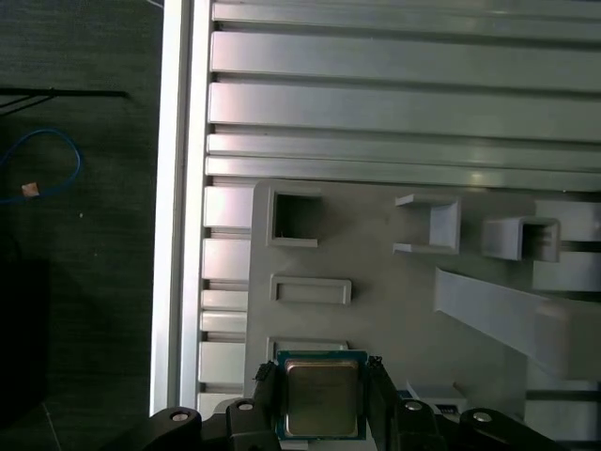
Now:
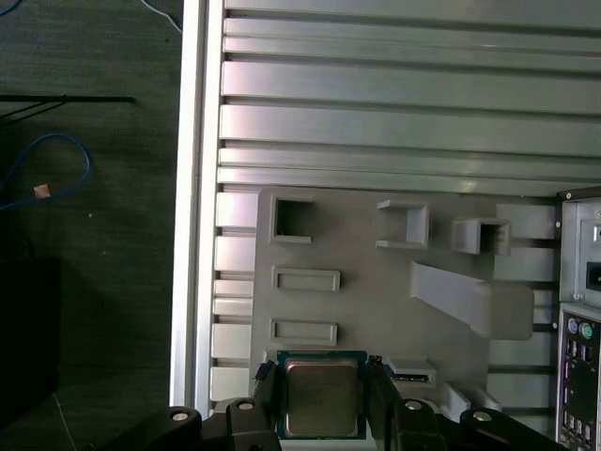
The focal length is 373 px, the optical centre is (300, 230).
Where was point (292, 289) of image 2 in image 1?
[294, 302]
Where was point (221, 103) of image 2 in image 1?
[209, 81]
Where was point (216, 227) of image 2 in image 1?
[204, 228]
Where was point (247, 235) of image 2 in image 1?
[240, 237]
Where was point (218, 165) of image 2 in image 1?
[206, 154]
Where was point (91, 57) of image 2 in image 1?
[82, 50]
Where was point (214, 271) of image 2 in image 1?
[202, 279]
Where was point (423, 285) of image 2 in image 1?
[450, 296]
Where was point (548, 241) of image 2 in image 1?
[595, 243]
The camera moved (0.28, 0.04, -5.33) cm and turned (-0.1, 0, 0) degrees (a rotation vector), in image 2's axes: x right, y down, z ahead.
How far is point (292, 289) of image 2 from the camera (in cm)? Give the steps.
In image 1: (294, 302)
Lens distortion: small
With the camera's turn undone = (294, 302) rotated by (0.1, 0, 0) degrees = (294, 301)
Parallax in y = 301 − 289 = 12 px
Pixels from centre = 301 − 230 = 71 px
Depth = (focal length × move down − pixels from centre × move ahead) ÷ parallax = (373 × 0.04 − 71 × (-5.33)) ÷ 12 = (14.92 − (-378.43)) ÷ 12 = 393.35 ÷ 12 = 32.8 cm
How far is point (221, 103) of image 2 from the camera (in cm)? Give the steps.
In image 1: (209, 81)
Lens distortion: small
With the camera's turn undone = (209, 81) rotated by (0.1, 0, 0) degrees = (209, 80)
Parallax in y = 80 − 103 = -23 px
Pixels from centre = 80 − 230 = -150 px
Depth = (focal length × move down − pixels from centre × move ahead) ÷ parallax = (373 × 0.04 − (-150) × (-5.33)) ÷ (-23) = (14.92 − 799.5) ÷ (-23) = -784.58 ÷ (-23) = 34.1 cm
